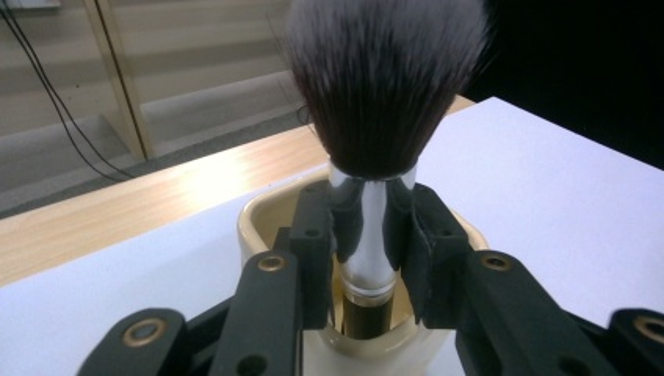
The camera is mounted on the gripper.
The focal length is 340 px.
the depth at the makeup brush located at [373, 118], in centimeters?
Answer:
Roughly 7 cm from the viewpoint.
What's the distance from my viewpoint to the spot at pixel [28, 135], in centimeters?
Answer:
108 cm.
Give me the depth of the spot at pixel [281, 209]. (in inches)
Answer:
Maybe 6 in.
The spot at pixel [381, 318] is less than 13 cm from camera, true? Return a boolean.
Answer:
true
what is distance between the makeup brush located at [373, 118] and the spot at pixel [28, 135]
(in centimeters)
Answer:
About 142 cm.
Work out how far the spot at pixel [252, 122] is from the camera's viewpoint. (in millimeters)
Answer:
It's 1680 mm away.
